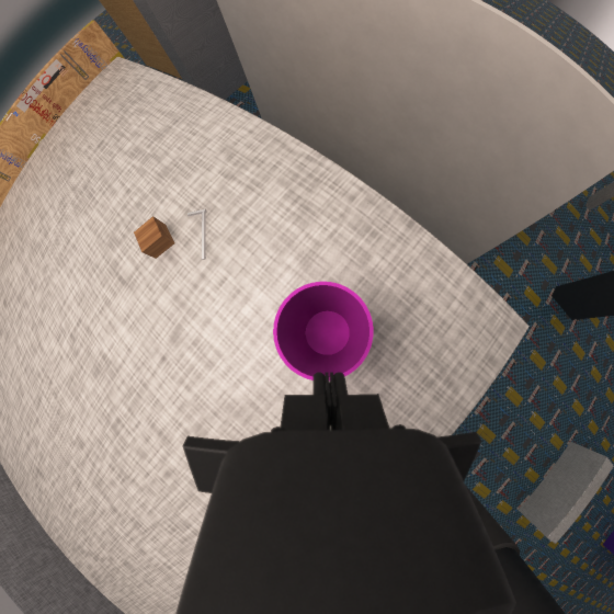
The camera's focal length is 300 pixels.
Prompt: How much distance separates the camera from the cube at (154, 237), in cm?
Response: 33.3 cm

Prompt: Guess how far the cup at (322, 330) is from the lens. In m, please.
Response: 0.332 m

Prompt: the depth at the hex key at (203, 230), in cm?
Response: 35.8 cm

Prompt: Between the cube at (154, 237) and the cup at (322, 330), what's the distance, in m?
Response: 0.234 m

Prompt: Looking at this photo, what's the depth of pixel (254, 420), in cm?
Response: 33.3 cm

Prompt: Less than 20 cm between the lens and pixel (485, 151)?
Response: No

